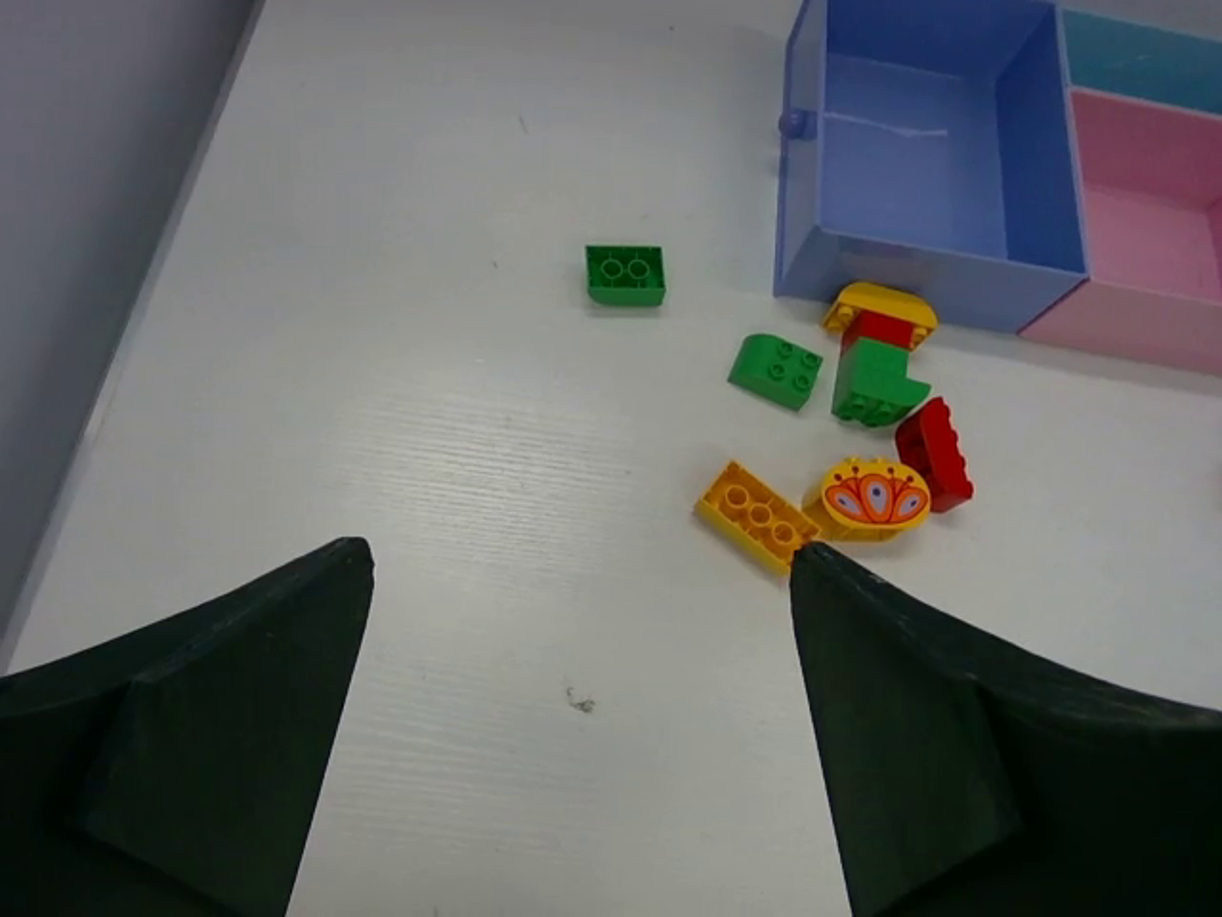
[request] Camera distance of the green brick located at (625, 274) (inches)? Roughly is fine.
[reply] 18 in
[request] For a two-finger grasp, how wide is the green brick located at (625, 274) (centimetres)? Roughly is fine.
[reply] 5 cm
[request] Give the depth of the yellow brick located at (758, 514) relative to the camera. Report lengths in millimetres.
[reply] 412 mm
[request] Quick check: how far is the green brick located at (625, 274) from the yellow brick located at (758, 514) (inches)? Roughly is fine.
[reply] 6 in
